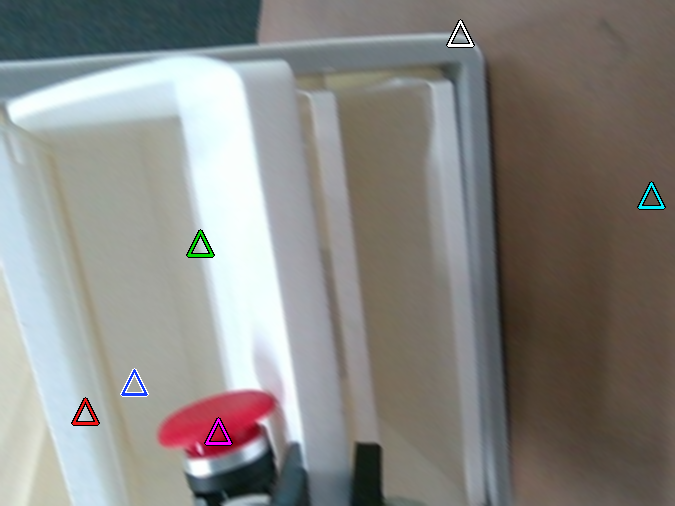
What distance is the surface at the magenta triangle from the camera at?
Roughly 6.3 inches.
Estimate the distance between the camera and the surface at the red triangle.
Roughly 9.1 inches.
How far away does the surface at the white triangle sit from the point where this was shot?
Roughly 11.8 inches.
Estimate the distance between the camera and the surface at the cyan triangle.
Roughly 8.0 inches.
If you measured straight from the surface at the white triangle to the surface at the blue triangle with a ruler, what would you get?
Roughly 9.6 inches.
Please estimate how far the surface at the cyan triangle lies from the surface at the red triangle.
Roughly 9.5 inches.
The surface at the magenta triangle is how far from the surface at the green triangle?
Roughly 4.8 inches.
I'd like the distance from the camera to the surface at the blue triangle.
Roughly 10.6 inches.
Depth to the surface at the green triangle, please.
Roughly 10.4 inches.
